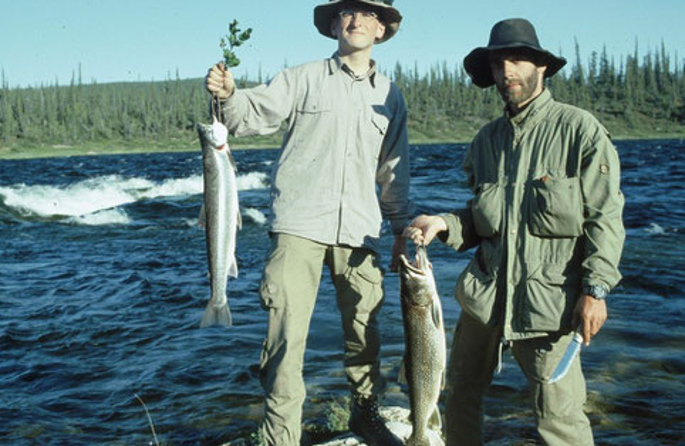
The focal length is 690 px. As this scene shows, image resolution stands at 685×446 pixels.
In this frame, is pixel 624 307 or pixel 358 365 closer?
pixel 358 365

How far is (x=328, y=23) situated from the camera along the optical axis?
4.86 metres

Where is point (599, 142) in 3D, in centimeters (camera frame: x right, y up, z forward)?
(129, 41, 352)

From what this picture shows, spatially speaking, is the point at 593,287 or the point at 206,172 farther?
the point at 206,172

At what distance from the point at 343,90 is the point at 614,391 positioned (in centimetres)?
448

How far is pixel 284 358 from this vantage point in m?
4.29

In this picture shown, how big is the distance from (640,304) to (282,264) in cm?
821

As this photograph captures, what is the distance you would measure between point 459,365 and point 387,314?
237 inches

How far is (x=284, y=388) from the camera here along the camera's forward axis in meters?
4.29

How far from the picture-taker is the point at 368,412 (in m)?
4.85

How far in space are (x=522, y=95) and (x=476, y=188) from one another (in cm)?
63

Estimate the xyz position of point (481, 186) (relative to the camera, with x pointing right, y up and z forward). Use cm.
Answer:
(82, 22, 414)

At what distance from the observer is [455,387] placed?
13.7 ft

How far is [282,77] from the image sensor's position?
450cm

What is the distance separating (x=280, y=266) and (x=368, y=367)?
1004mm

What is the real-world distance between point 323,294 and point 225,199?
7.64 metres

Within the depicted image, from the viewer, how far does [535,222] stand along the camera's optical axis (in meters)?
3.68

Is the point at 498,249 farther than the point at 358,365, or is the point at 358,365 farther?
the point at 358,365

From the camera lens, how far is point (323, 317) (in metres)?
10.2

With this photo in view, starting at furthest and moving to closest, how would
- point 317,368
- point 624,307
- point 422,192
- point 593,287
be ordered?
point 422,192 > point 624,307 > point 317,368 > point 593,287

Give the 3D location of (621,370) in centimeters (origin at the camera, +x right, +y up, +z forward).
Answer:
(309, -163, 771)

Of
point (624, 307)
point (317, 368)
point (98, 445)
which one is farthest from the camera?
point (624, 307)

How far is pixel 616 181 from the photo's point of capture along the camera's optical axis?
11.7 feet
